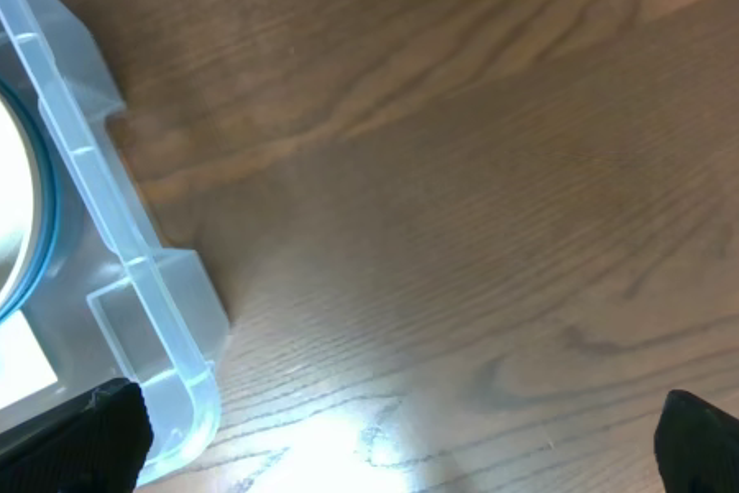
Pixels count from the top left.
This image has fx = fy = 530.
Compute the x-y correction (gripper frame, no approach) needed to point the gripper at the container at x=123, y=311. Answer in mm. left by 177 mm, down by 117 mm
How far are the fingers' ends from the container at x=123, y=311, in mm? around 305 mm
